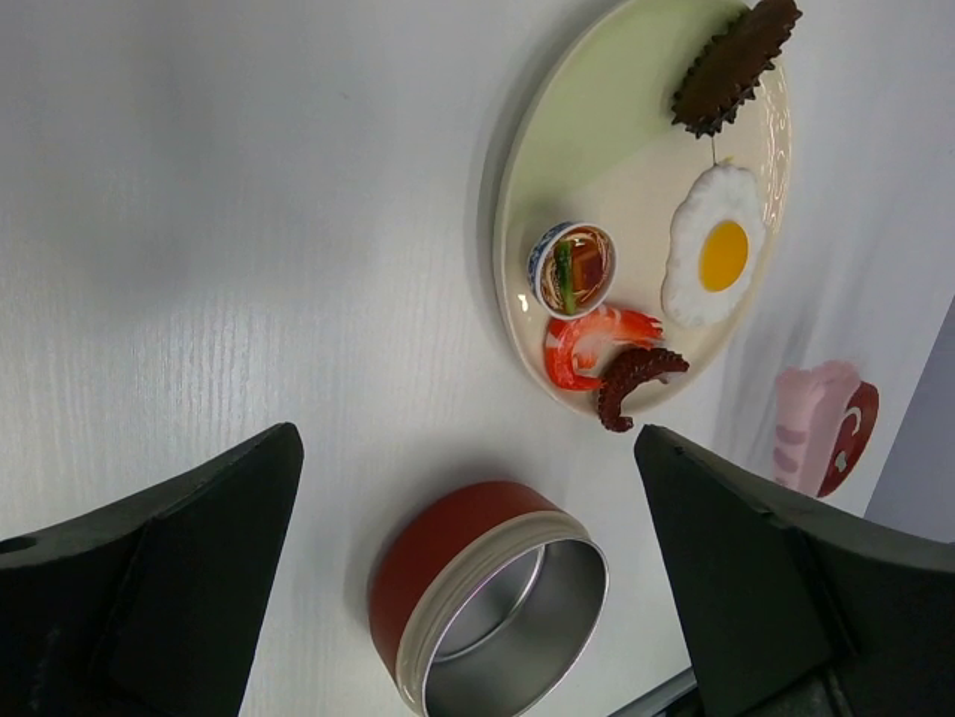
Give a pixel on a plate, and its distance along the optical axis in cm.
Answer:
(597, 135), 25 centimeters
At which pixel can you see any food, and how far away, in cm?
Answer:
(716, 254), 32 centimeters
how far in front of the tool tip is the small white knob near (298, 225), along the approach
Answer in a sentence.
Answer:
There isn't a small white knob in this view.
